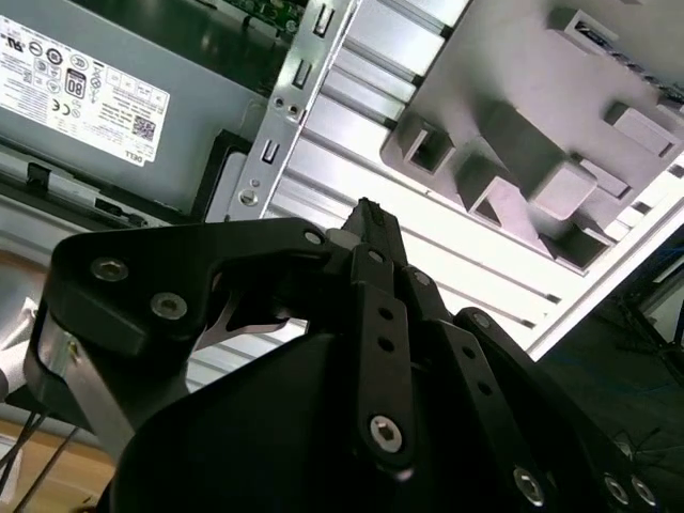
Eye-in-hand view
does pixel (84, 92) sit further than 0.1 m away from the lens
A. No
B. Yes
B

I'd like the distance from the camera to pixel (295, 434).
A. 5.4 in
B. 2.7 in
B

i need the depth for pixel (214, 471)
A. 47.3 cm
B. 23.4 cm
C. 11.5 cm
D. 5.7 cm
D

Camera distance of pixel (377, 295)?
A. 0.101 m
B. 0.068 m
A

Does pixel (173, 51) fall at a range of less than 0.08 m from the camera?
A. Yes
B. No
B

